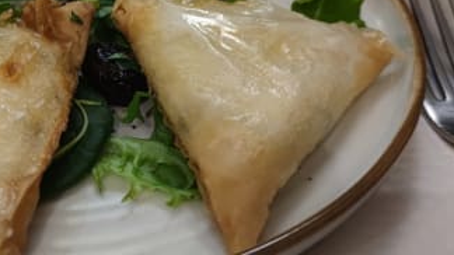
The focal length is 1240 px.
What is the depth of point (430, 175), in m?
0.372
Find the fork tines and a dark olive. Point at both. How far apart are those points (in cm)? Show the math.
Fork tines: pixel (450, 45), depth ≈ 41.9 cm
Dark olive: pixel (114, 72), depth ≈ 39.6 cm
Offset in the image plane ≈ 11.3 cm
Depth offset = 41.9 - 39.6 = 2.3 cm
Distance = √(offset in the image plane² + depth offset²) = √(11.3² + 2.3²) = 11.5 cm
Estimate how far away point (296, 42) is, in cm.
37.7
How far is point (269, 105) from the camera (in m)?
0.359
